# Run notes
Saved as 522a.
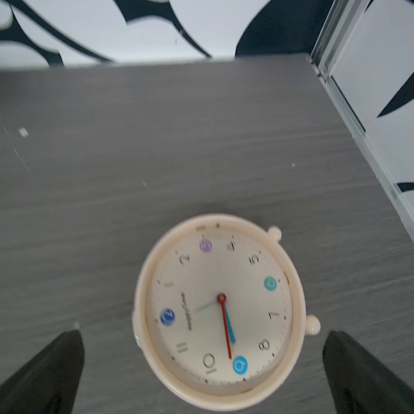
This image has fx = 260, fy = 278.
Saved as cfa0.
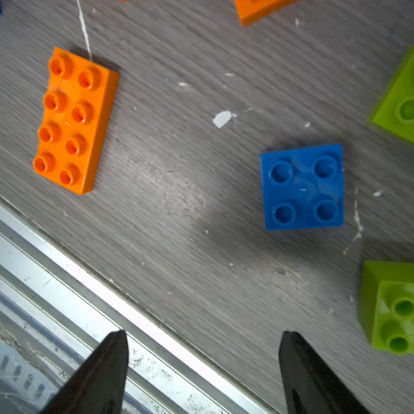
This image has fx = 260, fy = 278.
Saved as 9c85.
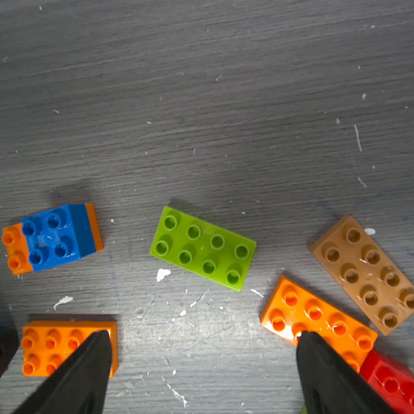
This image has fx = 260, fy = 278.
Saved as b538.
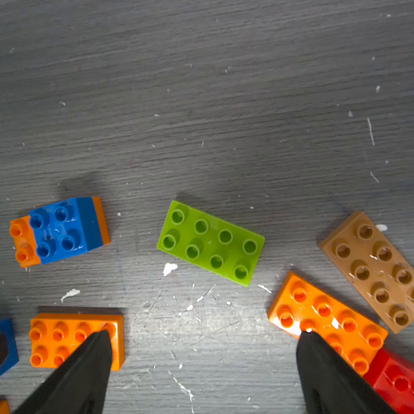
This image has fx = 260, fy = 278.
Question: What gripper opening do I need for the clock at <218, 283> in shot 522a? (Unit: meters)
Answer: I'd say 0.120 metres.

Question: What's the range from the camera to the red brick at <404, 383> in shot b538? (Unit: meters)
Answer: 0.140 metres from the camera.

